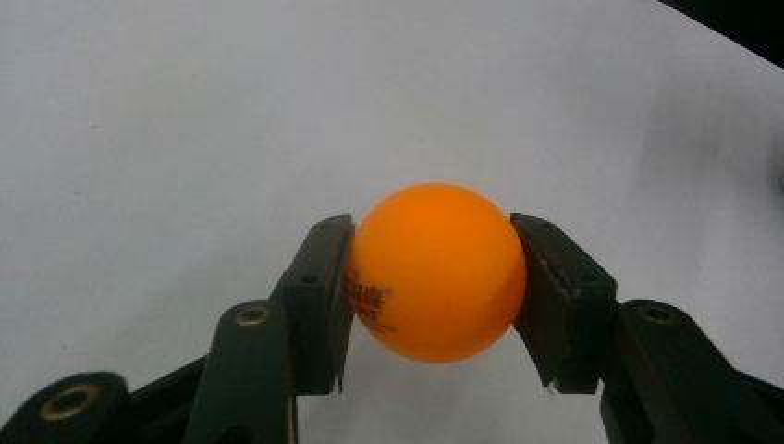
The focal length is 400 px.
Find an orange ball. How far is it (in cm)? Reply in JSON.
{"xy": [437, 263], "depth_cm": 6.2}
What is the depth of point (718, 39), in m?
0.328
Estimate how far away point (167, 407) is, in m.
0.063
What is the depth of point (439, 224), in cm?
6.5
